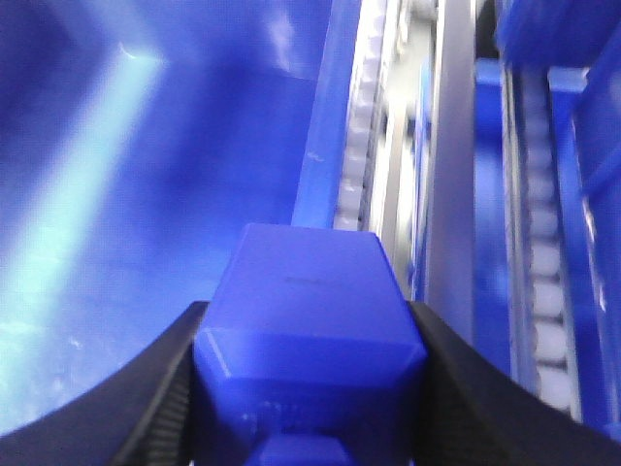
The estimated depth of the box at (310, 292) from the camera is 9.9 centimetres.
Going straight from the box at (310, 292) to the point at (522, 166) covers 43.5 centimetres.
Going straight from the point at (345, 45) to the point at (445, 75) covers 23.9 centimetres.
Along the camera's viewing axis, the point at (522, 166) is 47.5 centimetres out.
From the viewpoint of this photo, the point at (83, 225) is 41.5 centimetres away.
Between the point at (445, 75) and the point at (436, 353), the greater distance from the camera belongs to the point at (445, 75).
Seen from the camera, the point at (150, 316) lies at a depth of 37.6 centimetres.
